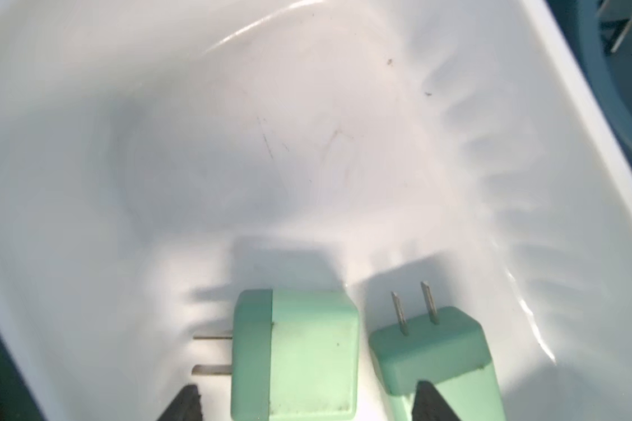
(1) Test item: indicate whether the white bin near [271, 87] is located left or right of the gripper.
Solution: Left
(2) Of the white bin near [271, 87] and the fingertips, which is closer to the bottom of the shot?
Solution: The fingertips
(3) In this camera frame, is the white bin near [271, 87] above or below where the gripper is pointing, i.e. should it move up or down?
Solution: Up
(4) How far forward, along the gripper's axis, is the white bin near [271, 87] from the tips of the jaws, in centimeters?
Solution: 9.1 centimeters
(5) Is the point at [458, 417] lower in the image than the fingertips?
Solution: Yes
